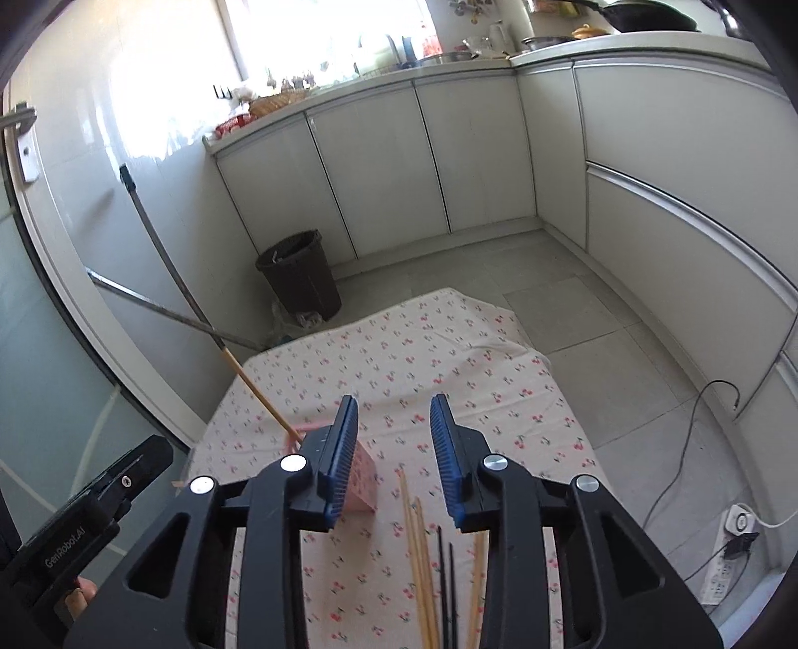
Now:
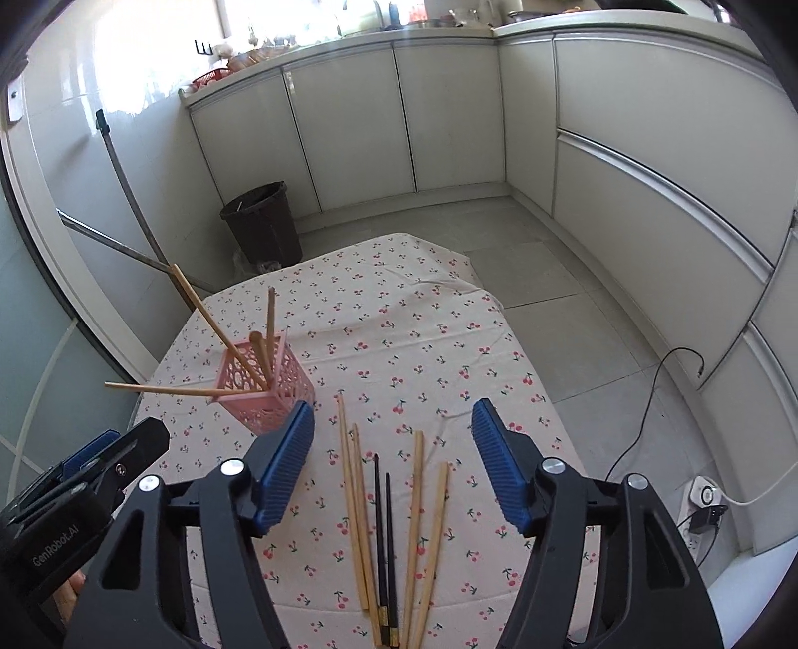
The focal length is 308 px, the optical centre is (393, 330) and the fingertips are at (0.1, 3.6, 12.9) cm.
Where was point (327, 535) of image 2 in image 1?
[394, 600]
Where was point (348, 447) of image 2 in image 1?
[412, 519]
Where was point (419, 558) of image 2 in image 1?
[479, 616]
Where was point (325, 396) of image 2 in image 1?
[386, 469]
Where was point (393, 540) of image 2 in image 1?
[456, 602]
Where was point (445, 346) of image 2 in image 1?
[500, 416]
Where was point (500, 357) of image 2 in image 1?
[553, 424]
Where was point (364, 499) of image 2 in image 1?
[429, 567]
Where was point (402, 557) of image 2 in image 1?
[464, 616]
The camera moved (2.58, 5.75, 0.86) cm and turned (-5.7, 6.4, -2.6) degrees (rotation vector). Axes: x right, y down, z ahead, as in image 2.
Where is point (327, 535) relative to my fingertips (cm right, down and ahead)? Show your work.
Same point in image 1: (394, 600)
Lens distortion: too large to triangulate
Estimated depth ~ 24.4 cm
Right of the camera ~ -6.4 cm
Down from the camera ~ 19.8 cm
Offset = (right, down, depth) - fingertips = (-6.4, 19.8, 24.4) - (0.1, 3.6, 12.9) = (-6.5, 16.2, 11.5) cm
Is that point where the fingertips would close? no
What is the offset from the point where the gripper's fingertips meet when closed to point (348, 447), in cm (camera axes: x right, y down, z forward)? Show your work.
Same point in image 1: (412, 519)
Lens distortion: too large to triangulate
Estimated depth ~ 31.0 cm
Right of the camera ~ -4.8 cm
Down from the camera ~ 12.4 cm
Offset = (right, down, depth) - fingertips = (-4.8, 12.4, 31.0) - (0.1, 3.6, 12.9) = (-4.9, 8.8, 18.1) cm
Is that point where the fingertips would close? no
